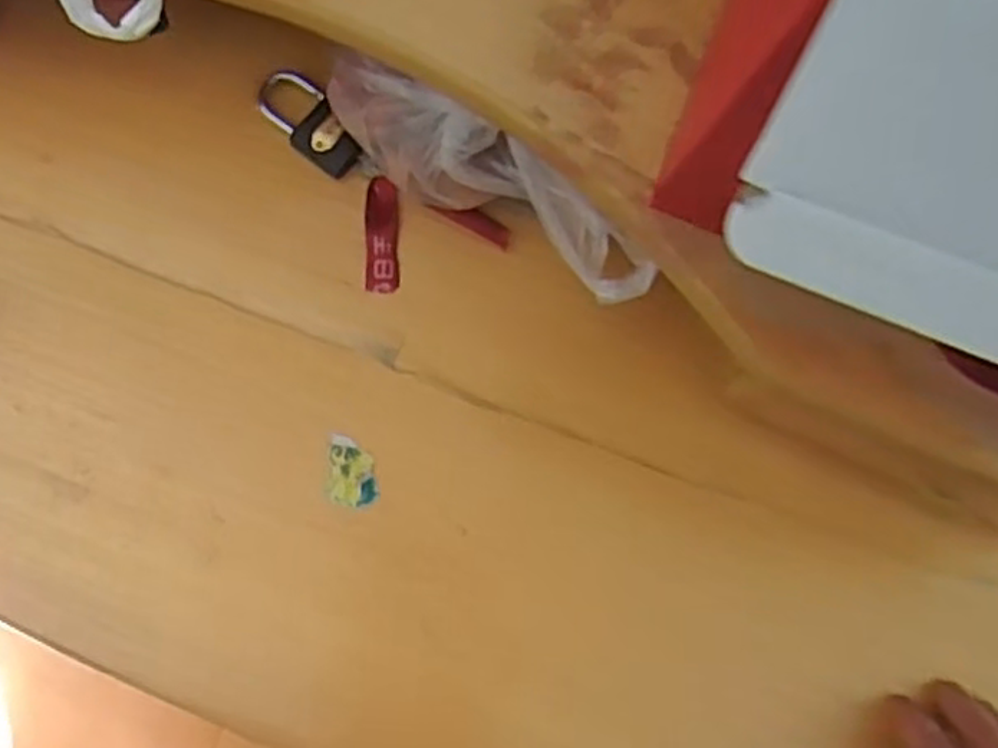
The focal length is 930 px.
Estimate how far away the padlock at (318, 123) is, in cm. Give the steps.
Endpoints: (269, 75), (354, 168)
Real span ~ 7.2 cm
Span in pixels = sqrt((354 - 269)**2 + (168 - 75)**2) = 126 px
Depth = focal length * real span / span in pixels = 930 * 7.2 / 126 = 53.1 cm
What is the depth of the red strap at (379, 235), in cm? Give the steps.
Endpoints: (382, 175), (382, 294)
Real span ~ 6.7 cm
Span in pixels = 294 - 175 = 119 px
Depth = focal length * real span / span in pixels = 930 * 6.7 / 119 = 52.4 cm
